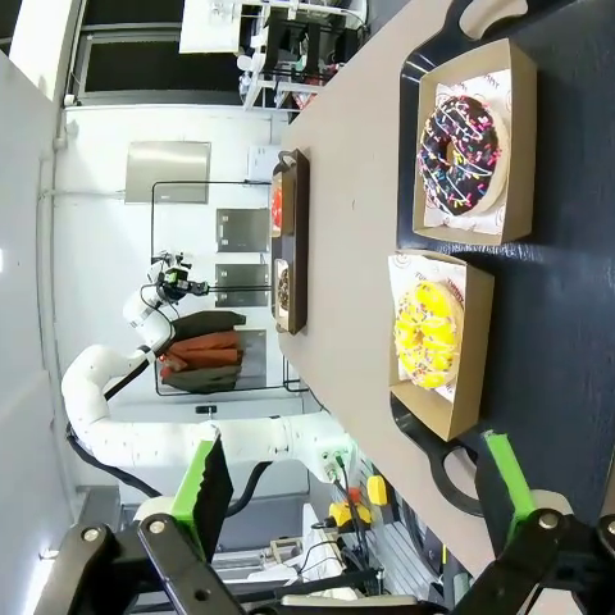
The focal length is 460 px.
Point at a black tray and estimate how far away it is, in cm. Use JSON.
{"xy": [566, 281], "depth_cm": 27.6}
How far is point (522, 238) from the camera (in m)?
0.317
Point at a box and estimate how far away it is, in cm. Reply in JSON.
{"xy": [508, 221], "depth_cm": 28.8}
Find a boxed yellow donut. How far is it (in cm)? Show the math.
Pixel: (441, 295)
Endpoints: (440, 254), (440, 437)
Apparent size = 437 - 254 = 183 px
Actual size: about 15.4 cm
Distance = focal length * actual size / apparent size = 460 * 15.4 / 183 = 38.7 cm
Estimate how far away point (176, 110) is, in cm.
388.6
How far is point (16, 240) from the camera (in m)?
2.867
